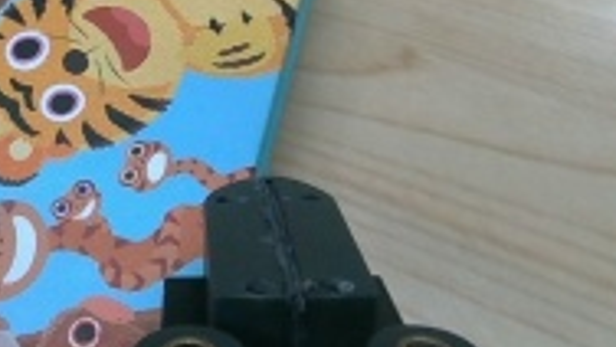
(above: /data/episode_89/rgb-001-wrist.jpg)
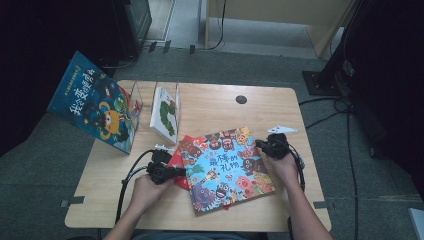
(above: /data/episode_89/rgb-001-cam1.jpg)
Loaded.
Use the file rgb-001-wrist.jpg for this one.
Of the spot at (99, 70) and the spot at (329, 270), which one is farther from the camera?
spot at (99, 70)
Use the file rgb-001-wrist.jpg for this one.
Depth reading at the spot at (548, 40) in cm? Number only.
15.6
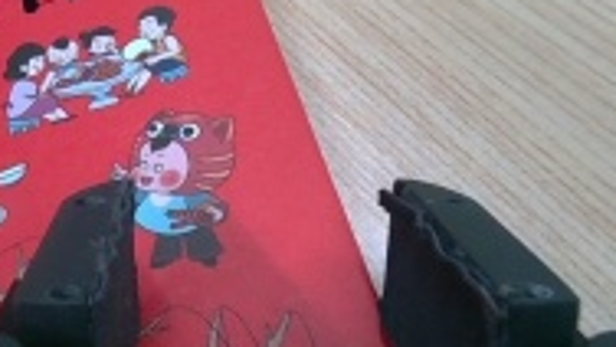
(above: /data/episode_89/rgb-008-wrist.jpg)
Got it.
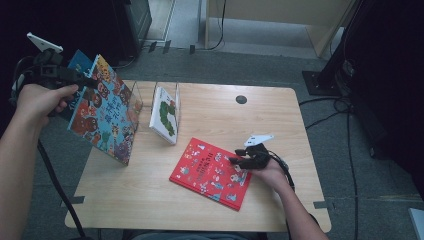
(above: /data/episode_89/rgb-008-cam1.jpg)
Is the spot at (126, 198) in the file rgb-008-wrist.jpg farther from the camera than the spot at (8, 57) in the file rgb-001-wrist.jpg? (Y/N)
N
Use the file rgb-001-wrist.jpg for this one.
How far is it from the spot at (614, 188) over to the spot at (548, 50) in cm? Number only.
3.3
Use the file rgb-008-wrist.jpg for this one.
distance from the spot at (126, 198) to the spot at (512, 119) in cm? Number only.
7.8
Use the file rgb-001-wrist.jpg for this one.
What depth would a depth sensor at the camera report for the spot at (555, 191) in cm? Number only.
13.8
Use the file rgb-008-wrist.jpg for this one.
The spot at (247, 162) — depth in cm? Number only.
12.2
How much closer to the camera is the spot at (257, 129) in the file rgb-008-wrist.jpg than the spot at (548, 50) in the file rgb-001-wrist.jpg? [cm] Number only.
3.0
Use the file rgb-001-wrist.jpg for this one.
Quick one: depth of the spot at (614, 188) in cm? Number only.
13.9
